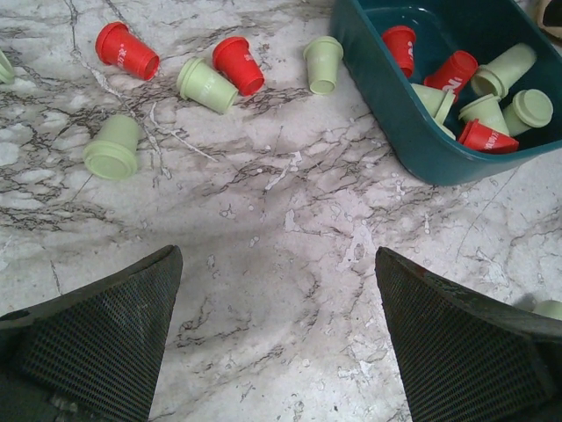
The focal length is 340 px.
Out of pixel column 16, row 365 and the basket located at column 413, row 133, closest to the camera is pixel column 16, row 365.
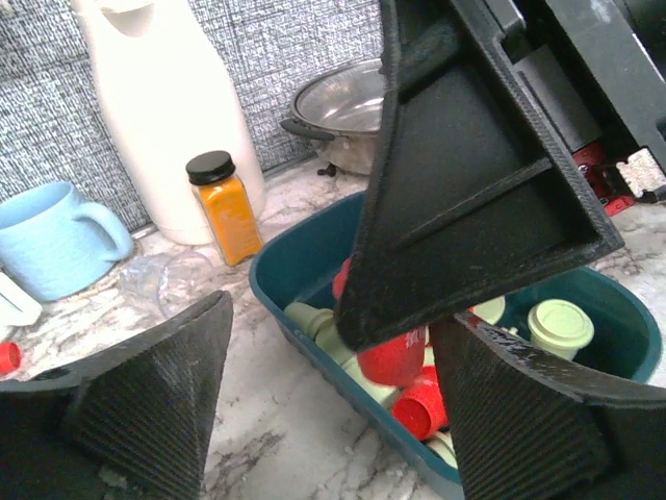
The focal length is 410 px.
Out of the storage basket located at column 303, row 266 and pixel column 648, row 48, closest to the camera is pixel column 648, row 48.
